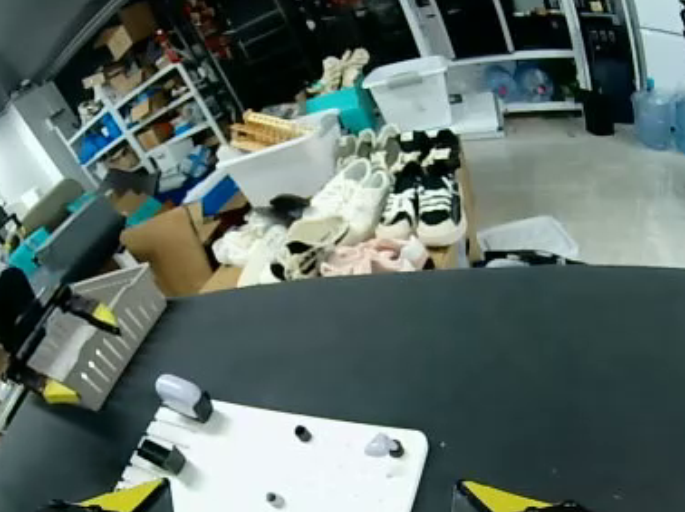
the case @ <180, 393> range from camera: 12.3 in.
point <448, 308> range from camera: 14.3 in.
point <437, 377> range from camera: 11.9 in.
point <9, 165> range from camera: 129.7 in.
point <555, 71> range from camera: 91.8 in.
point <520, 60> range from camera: 94.6 in.
